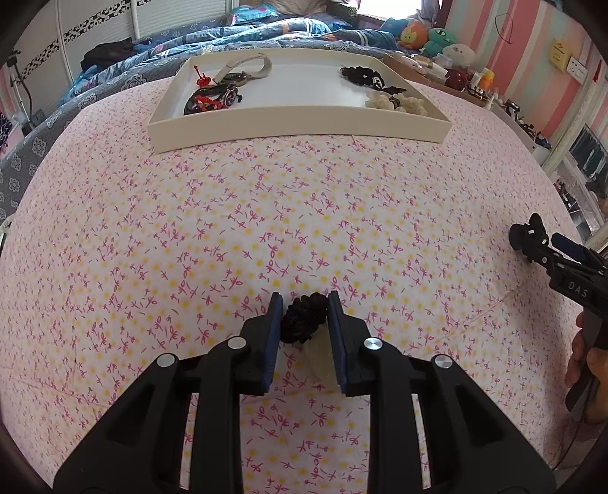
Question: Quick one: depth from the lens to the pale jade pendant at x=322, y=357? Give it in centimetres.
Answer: Approximately 11.5 cm.

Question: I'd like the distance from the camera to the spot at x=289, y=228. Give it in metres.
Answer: It's about 0.154 m away.

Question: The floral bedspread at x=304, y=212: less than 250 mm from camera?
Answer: Yes.

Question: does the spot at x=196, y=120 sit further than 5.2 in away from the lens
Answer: Yes.

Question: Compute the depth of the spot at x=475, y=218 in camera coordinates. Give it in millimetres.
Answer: Roughly 185 mm from the viewpoint.

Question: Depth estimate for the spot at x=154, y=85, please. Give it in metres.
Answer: Maybe 0.272 m.

